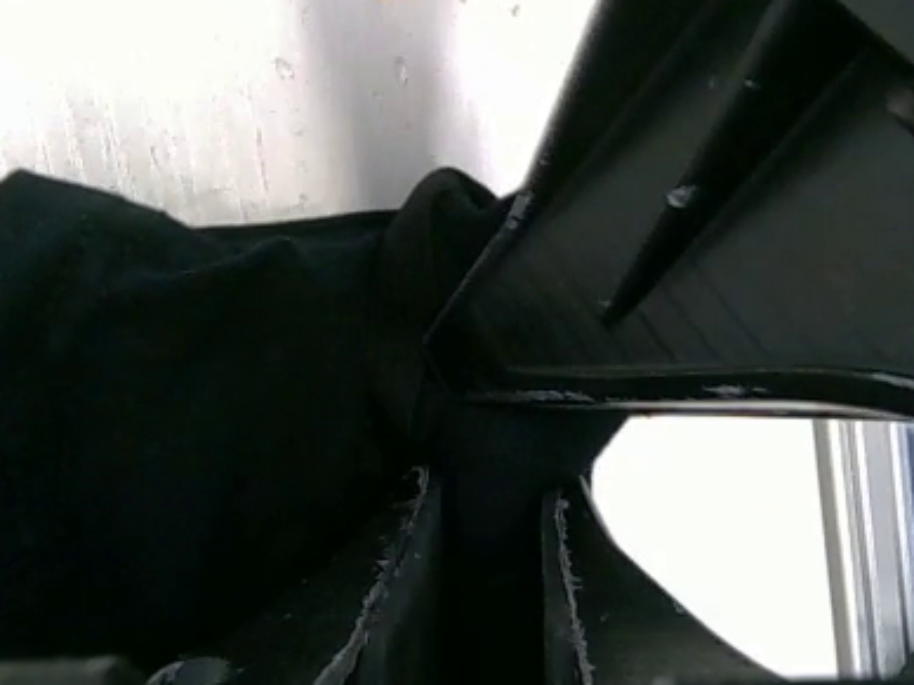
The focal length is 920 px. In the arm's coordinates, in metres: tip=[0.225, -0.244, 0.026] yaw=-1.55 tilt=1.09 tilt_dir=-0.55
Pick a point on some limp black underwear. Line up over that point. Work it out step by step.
Limp black underwear: at (135, 394)
Spot straight below the gripper: (411, 469)
Offset right in the picture ≈ -0.057 m
Offset up in the picture ≈ 0.017 m
Picture right, in the arm's axes = (cos(yaw), sin(yaw)) = (cos(-1.55), sin(-1.55)) = (0.021, -1.000)
Picture up, in the arm's axes = (-sin(yaw), cos(yaw)) = (1.000, 0.021)
Move = offset right · picture right + offset up · picture up = -0.057 · (0.021, -1.000) + 0.017 · (1.000, 0.021) = (0.016, 0.057) m
New position = tip + move = (0.225, -0.244) + (0.016, 0.057) = (0.241, -0.187) m
Distance to move = √(0.016² + 0.057²) = 0.059 m
Lined up already (within 0.02 m)? 0.059 ≥ 0.02, so no
